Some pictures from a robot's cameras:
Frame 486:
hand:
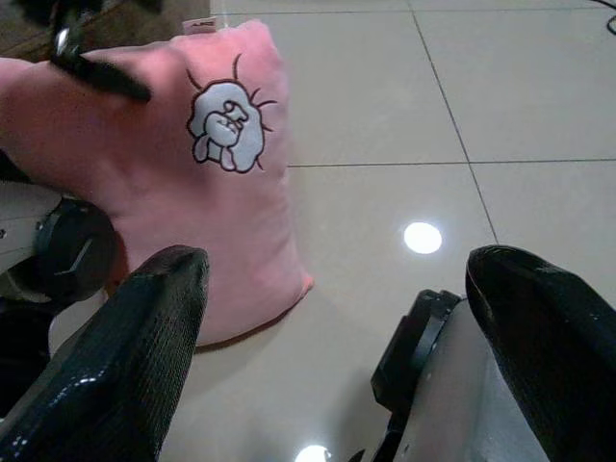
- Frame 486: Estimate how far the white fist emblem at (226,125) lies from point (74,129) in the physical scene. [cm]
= 11.8
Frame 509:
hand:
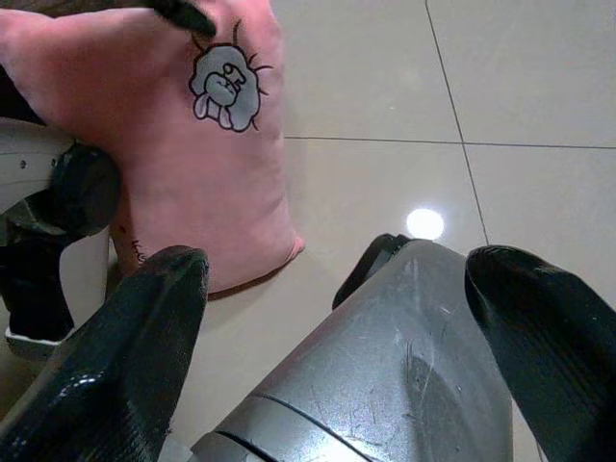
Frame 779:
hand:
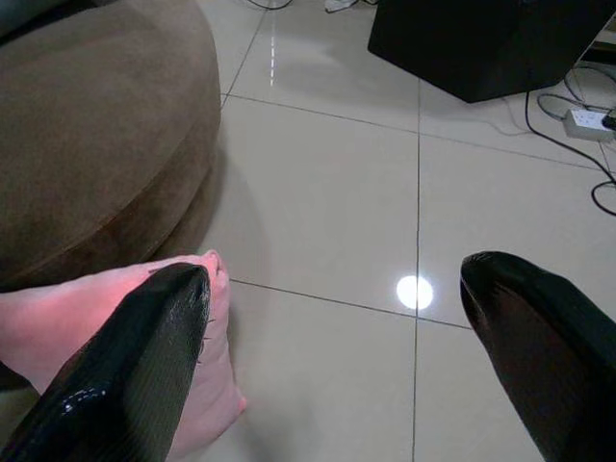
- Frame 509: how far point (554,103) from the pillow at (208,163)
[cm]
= 76.3
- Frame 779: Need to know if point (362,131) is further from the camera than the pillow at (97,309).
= Yes
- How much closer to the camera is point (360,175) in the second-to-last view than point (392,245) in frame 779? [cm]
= 18.4
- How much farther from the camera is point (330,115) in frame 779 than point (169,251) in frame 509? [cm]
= 100.8
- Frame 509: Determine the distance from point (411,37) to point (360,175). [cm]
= 45.7
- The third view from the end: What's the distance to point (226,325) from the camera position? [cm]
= 45.4
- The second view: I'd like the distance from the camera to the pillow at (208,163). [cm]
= 40.4
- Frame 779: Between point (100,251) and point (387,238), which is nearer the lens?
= point (100,251)
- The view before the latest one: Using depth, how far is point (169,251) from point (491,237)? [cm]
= 63.0
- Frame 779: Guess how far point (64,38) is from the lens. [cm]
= 50.2
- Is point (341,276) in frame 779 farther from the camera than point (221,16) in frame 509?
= Yes
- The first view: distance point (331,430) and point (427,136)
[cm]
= 56.0
